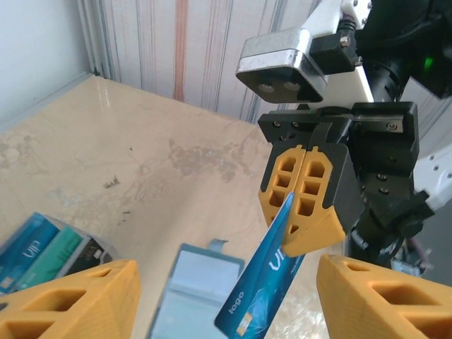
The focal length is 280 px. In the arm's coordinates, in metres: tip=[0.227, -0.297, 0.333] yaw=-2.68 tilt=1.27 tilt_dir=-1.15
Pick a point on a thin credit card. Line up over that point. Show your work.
Thin credit card: pixel (248, 311)
Where the gripper would land: below the image
Offset right in the image ~ 0.022 m
Offset up in the image ~ 0.010 m
Image right, in the arm's axes = (cos(yaw), sin(yaw)) = (cos(-2.68), sin(-2.68)) = (-0.895, -0.445)
Image up, in the arm's axes = (-sin(yaw), cos(yaw)) = (0.445, -0.895)
Move = offset right * image right + offset up * image up = 0.022 * (-0.895, -0.445) + 0.010 * (0.445, -0.895) = (-0.015, -0.019) m
New position = tip + move = (0.227, -0.297) + (-0.015, -0.019) = (0.212, -0.316) m
Distance to move = sqrt((-0.015)**2 + (-0.019)**2) = 0.024 m
Already lined up (within 0.02 m)? 0.024 >= 0.02, so no
